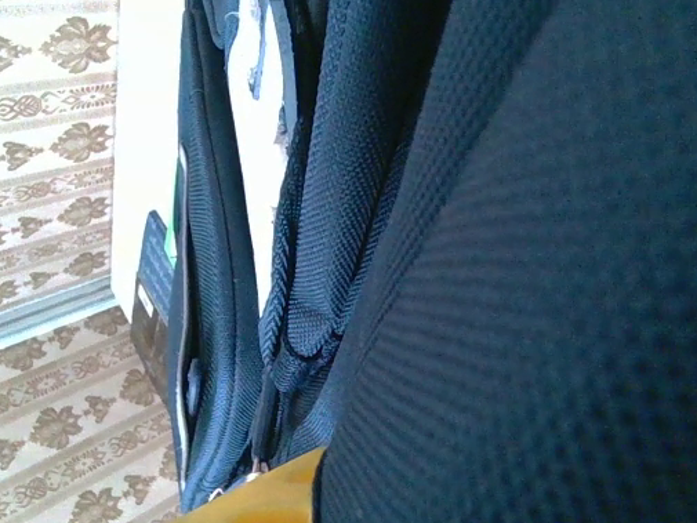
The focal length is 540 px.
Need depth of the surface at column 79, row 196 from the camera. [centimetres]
72.4
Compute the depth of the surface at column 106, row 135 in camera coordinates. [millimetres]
662
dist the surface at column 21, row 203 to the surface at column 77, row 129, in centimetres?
13.3
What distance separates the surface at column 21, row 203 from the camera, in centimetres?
67.2
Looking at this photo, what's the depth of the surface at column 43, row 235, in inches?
29.3
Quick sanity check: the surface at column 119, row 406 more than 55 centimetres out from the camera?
Yes.
